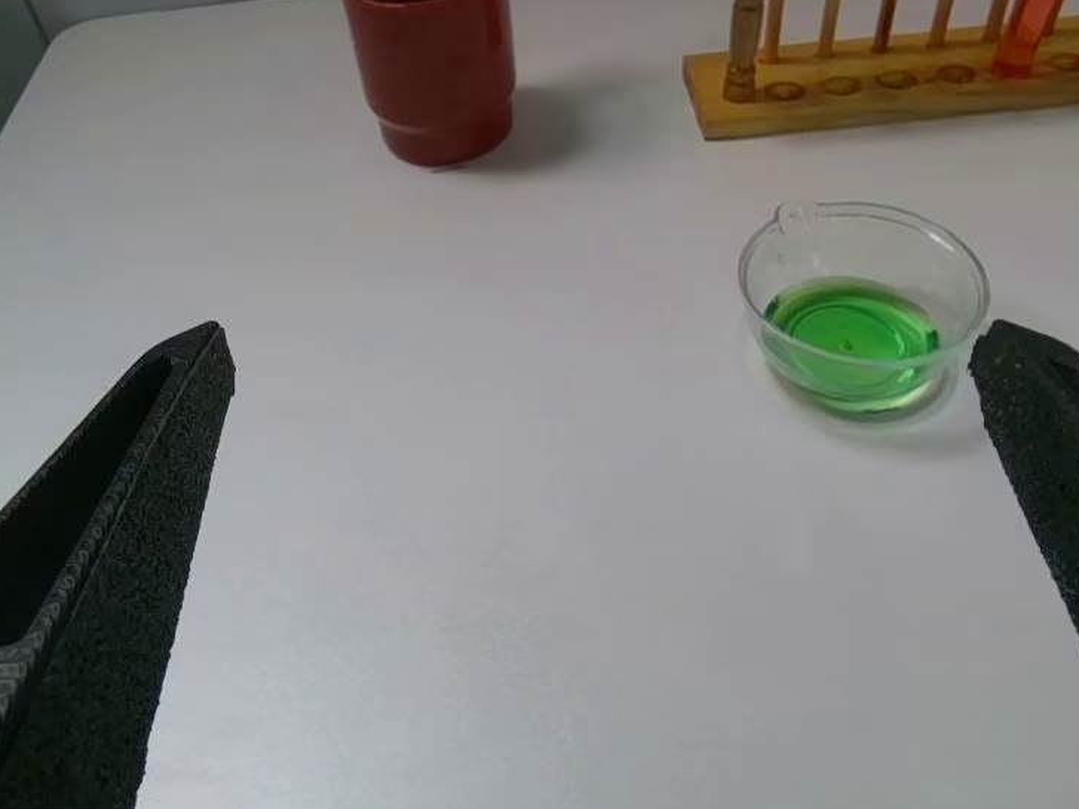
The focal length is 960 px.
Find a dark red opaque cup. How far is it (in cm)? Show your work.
Position in the image: (431, 42)
Endpoints: (355, 53), (510, 43)
Span in pixels = √((510 - 355)² + (53 - 43)²) = 155 px
Physical span ≈ 7.4 cm
Depth = focal length · physical span / span in pixels = 960 · 7.4 / 155 = 45.8 cm
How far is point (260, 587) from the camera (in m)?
0.327
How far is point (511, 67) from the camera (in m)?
0.469
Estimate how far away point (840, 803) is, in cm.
26.5
